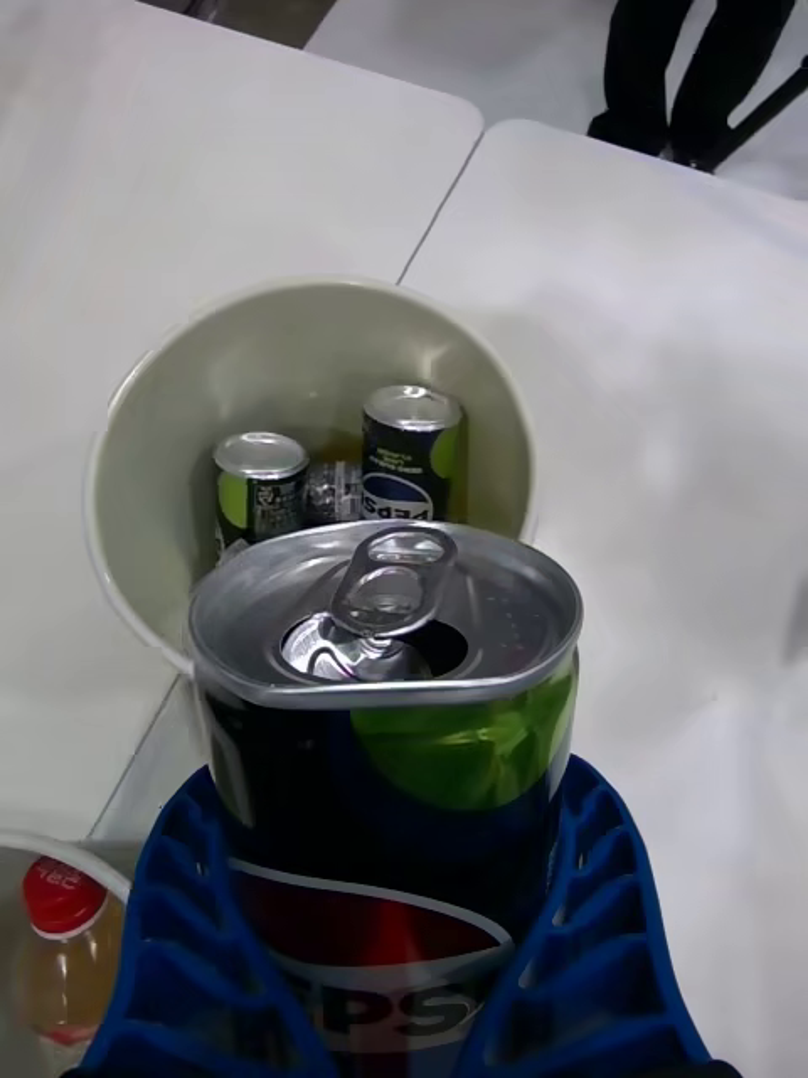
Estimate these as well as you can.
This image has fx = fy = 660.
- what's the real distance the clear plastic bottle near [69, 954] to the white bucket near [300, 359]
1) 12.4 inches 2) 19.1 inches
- 1
